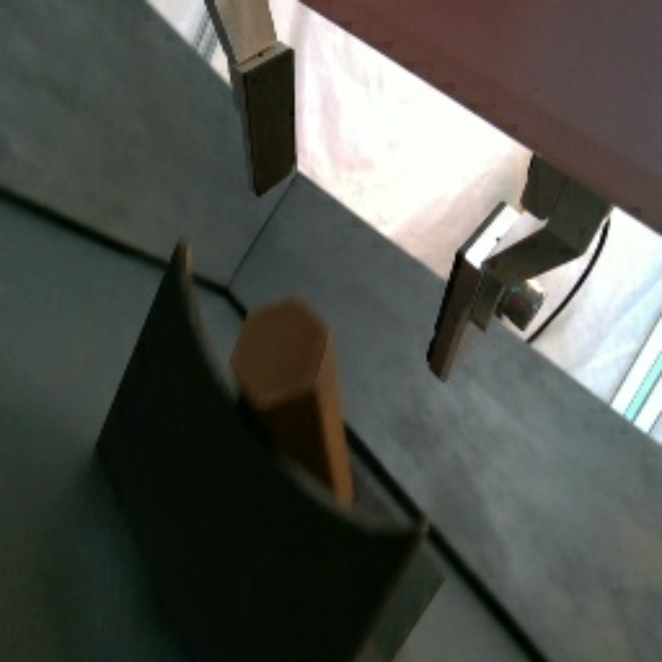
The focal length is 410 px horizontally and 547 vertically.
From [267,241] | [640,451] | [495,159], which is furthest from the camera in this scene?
[495,159]

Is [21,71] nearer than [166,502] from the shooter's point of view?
No

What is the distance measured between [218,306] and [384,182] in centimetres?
35.8

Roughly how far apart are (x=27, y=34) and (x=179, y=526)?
33.3cm

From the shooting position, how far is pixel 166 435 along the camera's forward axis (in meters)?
0.14

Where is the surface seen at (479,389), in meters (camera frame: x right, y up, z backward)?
(0.148, -0.039, -0.382)

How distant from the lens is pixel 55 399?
0.573 ft

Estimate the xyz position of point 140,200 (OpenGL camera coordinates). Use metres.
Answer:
(-0.170, 0.094, -0.376)

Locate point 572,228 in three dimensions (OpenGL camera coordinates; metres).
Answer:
(0.055, 0.017, -0.089)

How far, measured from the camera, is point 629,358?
452 millimetres

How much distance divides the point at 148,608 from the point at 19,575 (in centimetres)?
3.7

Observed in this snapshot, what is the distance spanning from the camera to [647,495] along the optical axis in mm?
324

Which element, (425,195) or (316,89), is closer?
(425,195)

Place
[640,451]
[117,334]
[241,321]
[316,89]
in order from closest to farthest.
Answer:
[117,334] → [640,451] → [241,321] → [316,89]

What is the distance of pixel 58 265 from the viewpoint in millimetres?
269

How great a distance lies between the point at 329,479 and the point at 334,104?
706mm

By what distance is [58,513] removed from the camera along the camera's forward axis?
5.33 inches

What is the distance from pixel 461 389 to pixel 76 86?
0.39 meters

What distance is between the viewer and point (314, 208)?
1.813 ft

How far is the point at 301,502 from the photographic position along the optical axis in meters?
0.11

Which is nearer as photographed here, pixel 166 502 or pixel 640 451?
pixel 166 502

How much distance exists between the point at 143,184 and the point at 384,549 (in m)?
0.37

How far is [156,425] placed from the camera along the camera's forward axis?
14.9 centimetres
